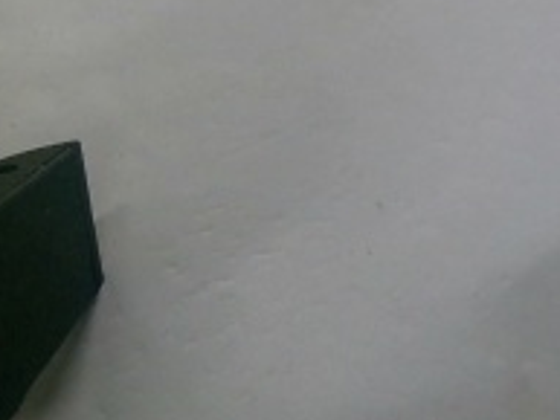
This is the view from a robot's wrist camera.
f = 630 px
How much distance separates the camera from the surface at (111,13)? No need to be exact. 0.12m
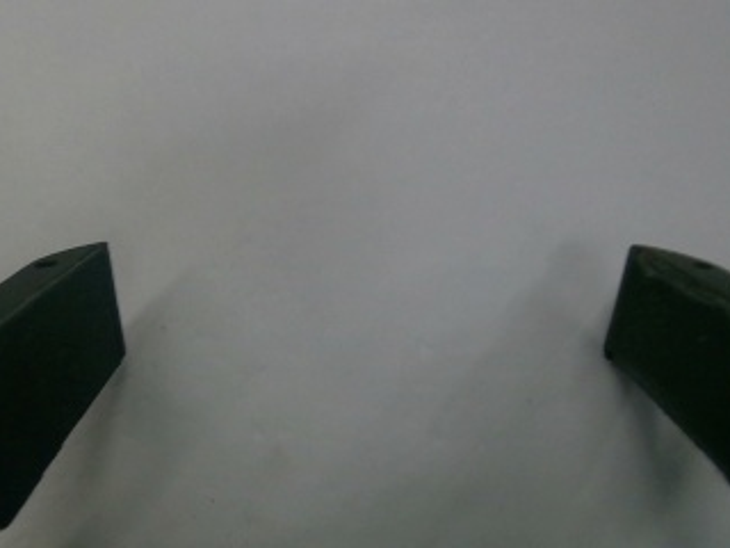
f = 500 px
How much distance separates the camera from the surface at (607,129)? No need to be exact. 0.13m
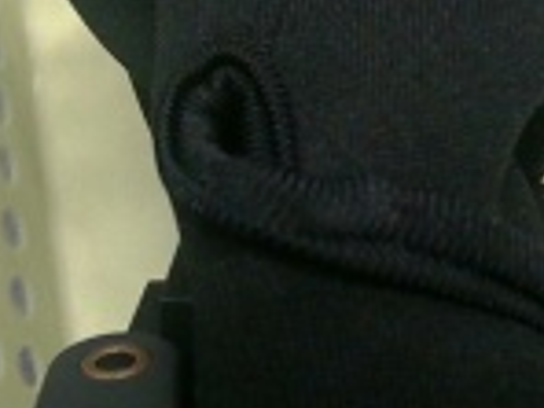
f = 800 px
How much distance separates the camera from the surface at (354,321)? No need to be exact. 0.07m
